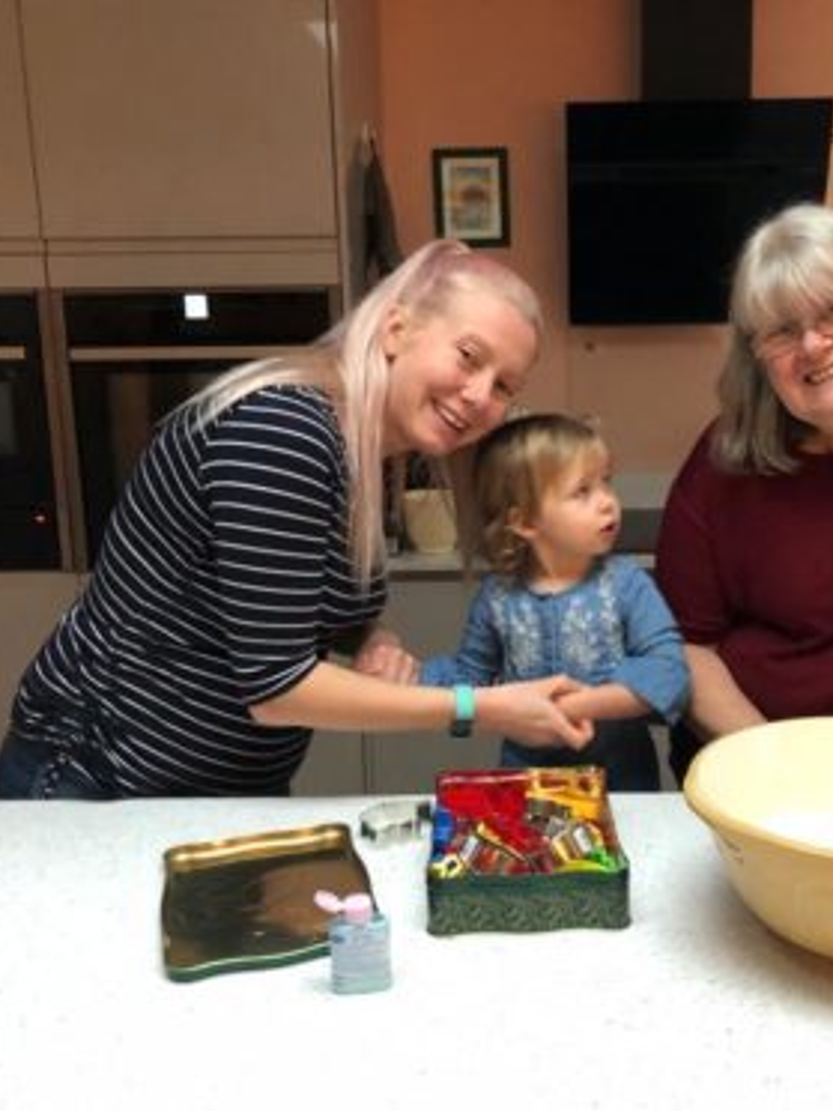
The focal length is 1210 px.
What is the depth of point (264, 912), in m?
1.037
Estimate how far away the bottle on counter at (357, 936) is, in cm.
90.3
